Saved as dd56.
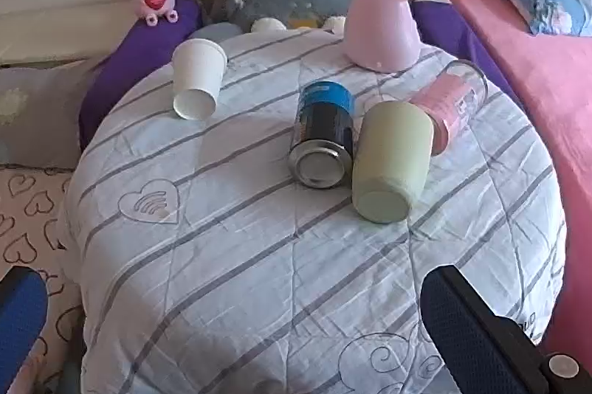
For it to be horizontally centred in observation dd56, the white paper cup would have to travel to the right.
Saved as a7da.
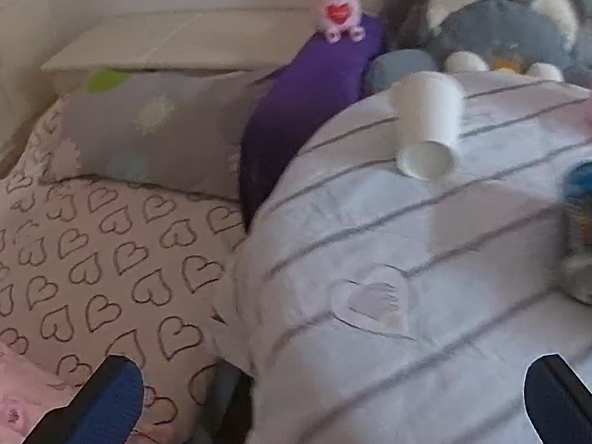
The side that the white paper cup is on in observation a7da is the right.
